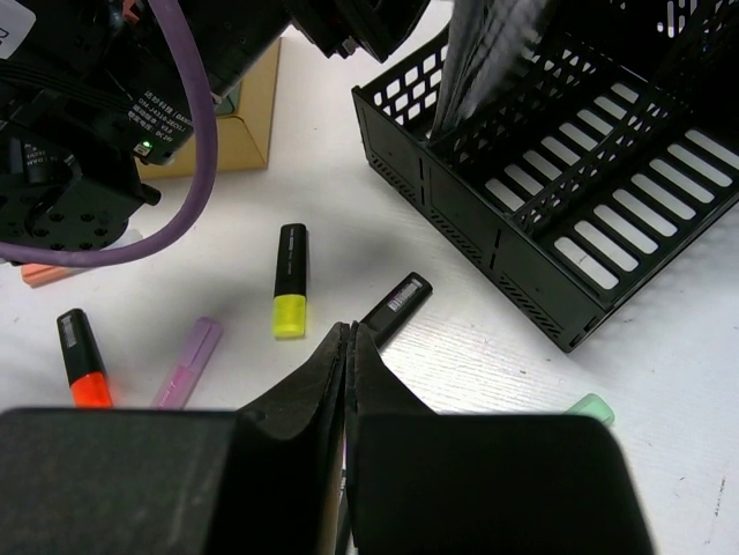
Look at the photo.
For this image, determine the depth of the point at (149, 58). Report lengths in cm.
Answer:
Roughly 20.1 centimetres.
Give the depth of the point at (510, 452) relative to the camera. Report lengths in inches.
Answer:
Roughly 1.3 inches.
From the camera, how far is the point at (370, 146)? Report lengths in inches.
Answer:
Roughly 16.1 inches.
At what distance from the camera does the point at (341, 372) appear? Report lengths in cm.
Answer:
Roughly 10.4 centimetres.
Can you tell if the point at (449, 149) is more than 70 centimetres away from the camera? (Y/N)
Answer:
N.
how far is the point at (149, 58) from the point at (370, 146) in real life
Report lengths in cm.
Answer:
Roughly 23.2 centimetres.
